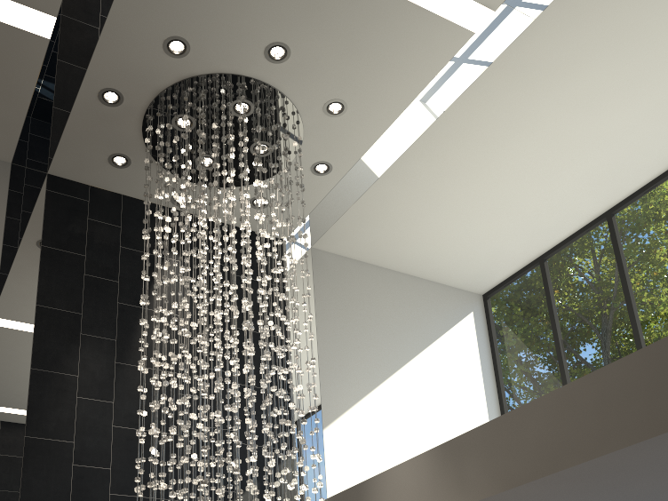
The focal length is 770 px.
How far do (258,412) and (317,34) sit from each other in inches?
120

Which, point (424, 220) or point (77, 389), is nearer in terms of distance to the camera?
point (77, 389)

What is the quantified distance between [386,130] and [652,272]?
277 cm

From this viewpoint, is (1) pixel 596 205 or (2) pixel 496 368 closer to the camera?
(1) pixel 596 205

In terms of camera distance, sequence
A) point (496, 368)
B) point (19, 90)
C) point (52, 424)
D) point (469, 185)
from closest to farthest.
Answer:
point (52, 424) < point (19, 90) < point (469, 185) < point (496, 368)

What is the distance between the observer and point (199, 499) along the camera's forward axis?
15.1 feet

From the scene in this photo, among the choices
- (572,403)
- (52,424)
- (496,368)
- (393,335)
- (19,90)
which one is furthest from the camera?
(496,368)

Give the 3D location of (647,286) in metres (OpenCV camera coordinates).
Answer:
(2.83, 0.35, 7.22)

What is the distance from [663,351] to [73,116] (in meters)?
4.59

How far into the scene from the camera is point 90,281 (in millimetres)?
6411

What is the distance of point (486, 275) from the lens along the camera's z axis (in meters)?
8.72

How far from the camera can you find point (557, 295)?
8113 mm

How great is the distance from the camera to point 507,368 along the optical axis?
842 cm

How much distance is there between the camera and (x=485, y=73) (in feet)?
20.5

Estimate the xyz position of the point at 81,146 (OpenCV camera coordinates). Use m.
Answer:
(-2.08, -0.84, 6.50)

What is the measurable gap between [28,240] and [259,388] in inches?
90.7

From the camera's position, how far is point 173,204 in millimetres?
7237

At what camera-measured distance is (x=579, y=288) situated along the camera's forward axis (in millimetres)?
7894

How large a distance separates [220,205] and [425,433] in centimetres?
299

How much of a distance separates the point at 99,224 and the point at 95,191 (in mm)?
333

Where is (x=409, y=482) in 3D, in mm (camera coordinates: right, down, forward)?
(580, 1744, 5638)

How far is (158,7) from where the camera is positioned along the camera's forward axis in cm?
550

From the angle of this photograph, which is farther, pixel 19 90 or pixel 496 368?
pixel 496 368
